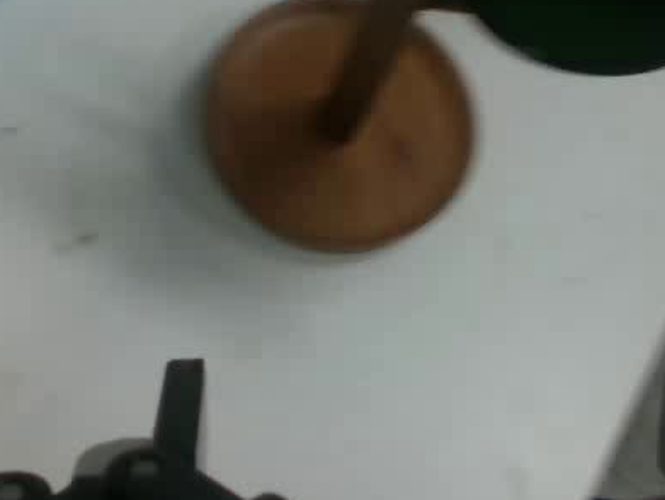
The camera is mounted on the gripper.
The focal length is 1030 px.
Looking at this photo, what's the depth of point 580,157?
570 mm.
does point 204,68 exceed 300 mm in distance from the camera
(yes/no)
Yes.
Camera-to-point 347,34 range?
563 mm.
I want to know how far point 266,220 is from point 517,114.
157 mm.
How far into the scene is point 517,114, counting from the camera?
572 mm.
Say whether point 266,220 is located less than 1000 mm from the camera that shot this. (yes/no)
Yes.
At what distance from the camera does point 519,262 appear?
540 mm.
